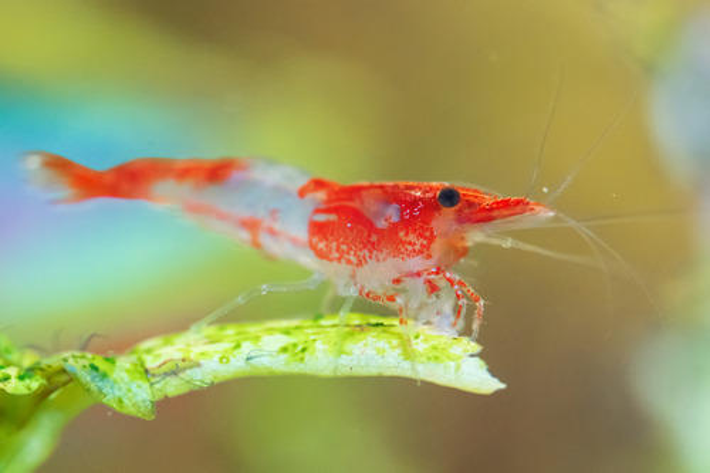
<question>distance from camera to the spot at 47,395 (mm)? Digits only.</question>
<answer>15</answer>
<question>Give the depth of the spot at 642,291 relative to the camera. Give it in mm. Digits only.</question>
<answer>22</answer>
<question>Is the spot at 199,31 less than 46 millimetres from the camera?</question>
<answer>yes</answer>
<question>The shrimp at 323,225: more than 40 millimetres from the lens or not?</question>
<answer>no</answer>
<question>Give me the range from the camera to the spot at 63,287. Give it in mm. Digits only.</question>
<answer>23</answer>
<question>The shrimp at 323,225 is how far from the spot at 63,287 (mm)? Digits only.</question>
<answer>13</answer>
